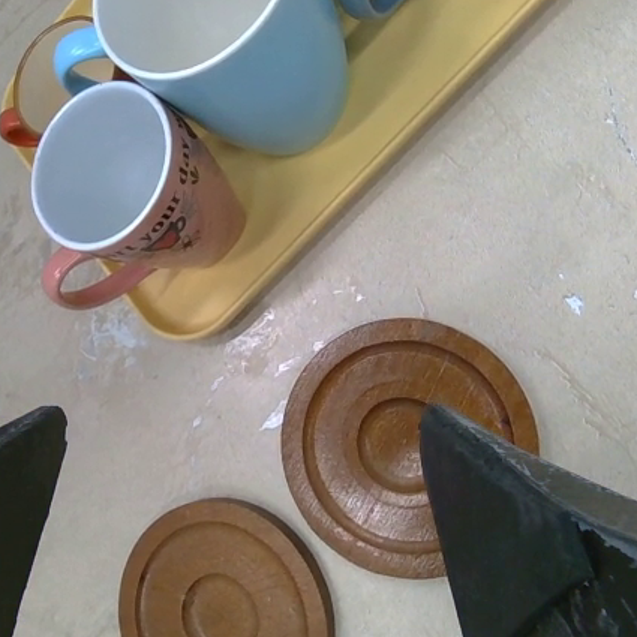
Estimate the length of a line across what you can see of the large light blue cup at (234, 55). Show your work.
True span ≈ 12.0 cm
Opposite edges: (56, 55), (345, 55)
Span in pixels = 345 - 56 = 289 px
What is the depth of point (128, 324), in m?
0.323
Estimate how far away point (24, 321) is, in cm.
35.2
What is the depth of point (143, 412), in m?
0.312
